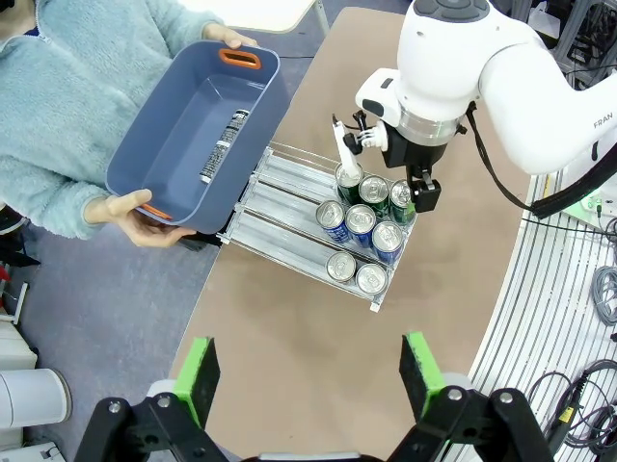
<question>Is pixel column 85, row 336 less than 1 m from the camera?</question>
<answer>No.</answer>
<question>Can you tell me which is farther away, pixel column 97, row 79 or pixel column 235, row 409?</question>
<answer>pixel column 235, row 409</answer>
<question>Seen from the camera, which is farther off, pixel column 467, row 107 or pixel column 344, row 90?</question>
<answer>pixel column 344, row 90</answer>
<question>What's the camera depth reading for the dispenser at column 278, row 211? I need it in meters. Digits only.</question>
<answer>0.758</answer>
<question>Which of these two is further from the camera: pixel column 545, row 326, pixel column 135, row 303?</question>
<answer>pixel column 135, row 303</answer>
